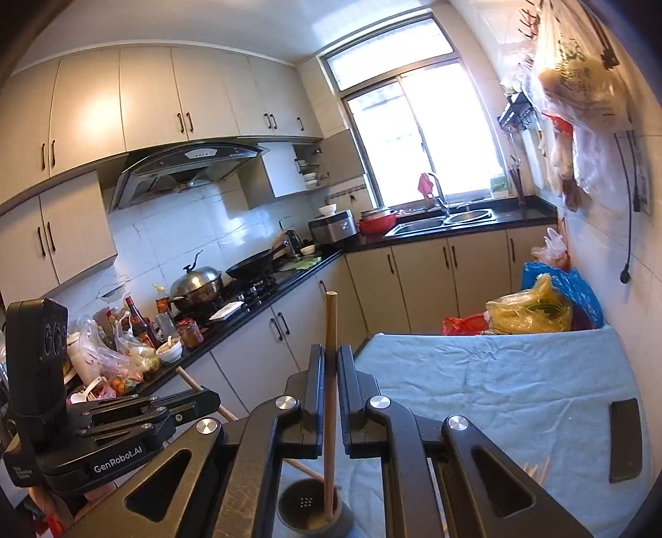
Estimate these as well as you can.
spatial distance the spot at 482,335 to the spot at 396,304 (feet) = 3.9
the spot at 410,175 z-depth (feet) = 6.3
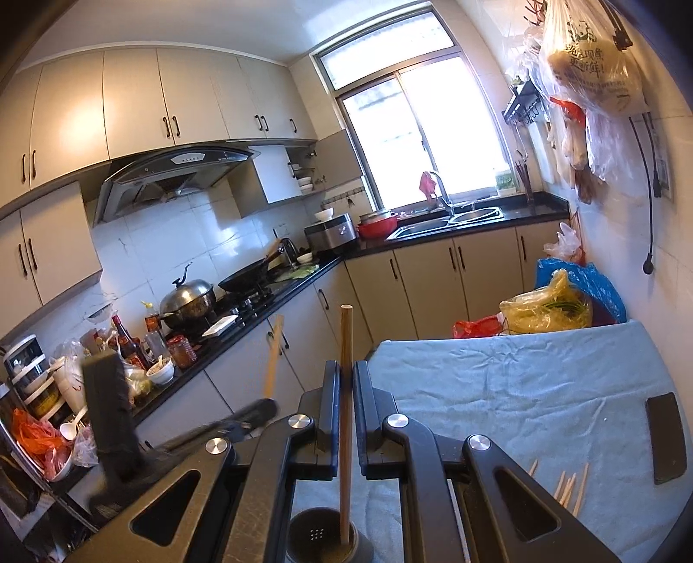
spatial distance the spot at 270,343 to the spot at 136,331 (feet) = 2.4
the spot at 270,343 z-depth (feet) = 3.9
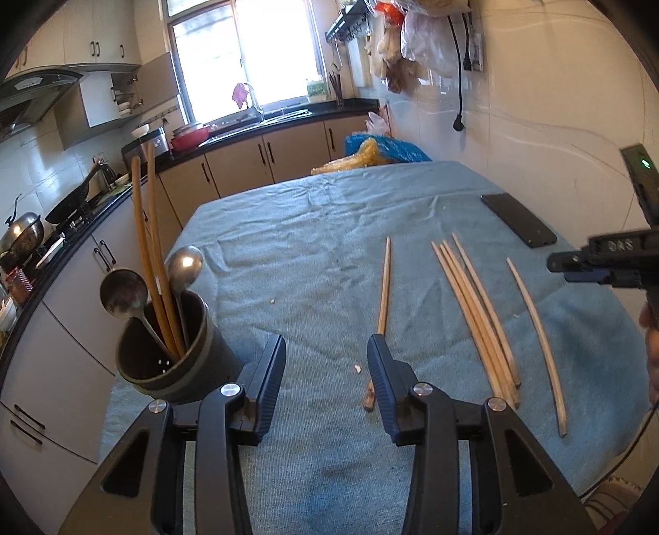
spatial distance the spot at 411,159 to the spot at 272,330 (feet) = 2.8
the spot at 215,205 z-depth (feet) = 1.8
